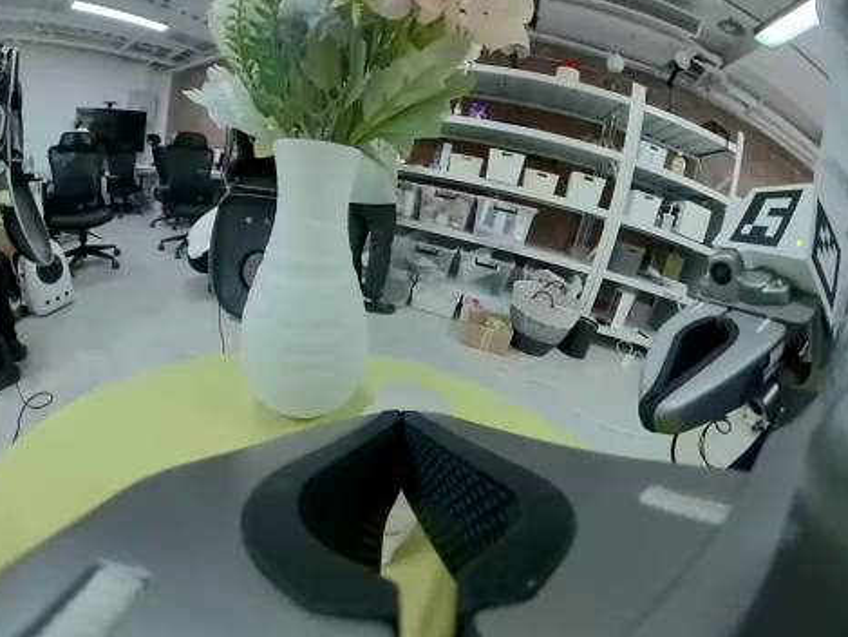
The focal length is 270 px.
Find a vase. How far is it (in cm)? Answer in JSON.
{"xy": [302, 306], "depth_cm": 16.2}
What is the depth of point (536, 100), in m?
1.878
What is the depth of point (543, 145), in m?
1.780
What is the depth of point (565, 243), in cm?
220.1
